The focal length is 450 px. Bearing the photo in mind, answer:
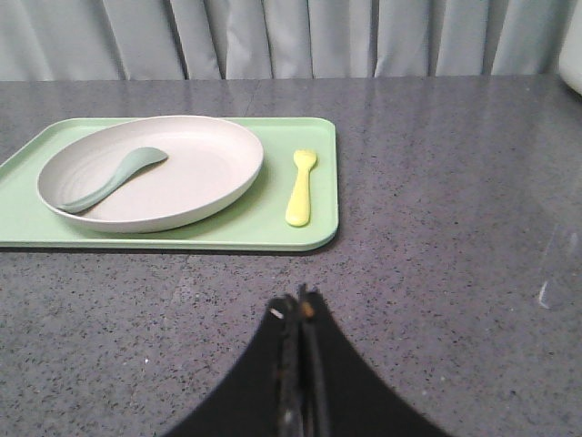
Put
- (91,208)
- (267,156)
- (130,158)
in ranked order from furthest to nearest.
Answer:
(267,156) → (130,158) → (91,208)

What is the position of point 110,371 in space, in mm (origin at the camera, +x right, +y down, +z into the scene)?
(-115, 106, 293)

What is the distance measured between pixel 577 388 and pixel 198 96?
61.5cm

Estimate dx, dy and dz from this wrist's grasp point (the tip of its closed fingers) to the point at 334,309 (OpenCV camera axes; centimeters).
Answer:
(3.1, 4.3, 21.2)

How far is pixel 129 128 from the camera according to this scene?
0.55 m

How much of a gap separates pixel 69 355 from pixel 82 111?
46.9cm

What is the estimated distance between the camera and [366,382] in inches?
2.93

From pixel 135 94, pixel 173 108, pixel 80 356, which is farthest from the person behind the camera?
pixel 135 94

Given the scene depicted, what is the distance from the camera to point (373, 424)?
63 mm

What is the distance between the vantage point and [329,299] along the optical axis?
33.8cm

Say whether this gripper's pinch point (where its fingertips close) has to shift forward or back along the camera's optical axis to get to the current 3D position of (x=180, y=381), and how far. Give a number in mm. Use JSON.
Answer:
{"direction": "forward", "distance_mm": 168}

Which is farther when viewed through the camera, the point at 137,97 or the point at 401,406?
the point at 137,97

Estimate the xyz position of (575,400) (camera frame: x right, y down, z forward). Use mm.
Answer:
(168, 112, 263)

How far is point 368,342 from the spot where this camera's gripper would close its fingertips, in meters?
0.20

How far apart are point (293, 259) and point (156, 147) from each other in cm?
26.2

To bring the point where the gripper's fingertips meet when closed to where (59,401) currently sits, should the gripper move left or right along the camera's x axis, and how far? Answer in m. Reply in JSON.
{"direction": "left", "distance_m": 0.143}

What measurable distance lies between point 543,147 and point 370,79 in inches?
12.02

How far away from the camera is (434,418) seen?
25.8cm

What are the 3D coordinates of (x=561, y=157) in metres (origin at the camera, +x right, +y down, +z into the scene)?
(0.304, -0.056, 0.502)

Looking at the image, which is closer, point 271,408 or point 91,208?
point 271,408

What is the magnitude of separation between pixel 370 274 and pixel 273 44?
1.689ft

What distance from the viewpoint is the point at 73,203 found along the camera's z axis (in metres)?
0.44

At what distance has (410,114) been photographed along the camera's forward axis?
618mm

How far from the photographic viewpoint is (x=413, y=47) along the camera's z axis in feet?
2.38

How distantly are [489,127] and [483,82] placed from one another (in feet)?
0.57

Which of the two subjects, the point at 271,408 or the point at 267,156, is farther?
the point at 267,156

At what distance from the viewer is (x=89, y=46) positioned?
30.27 inches
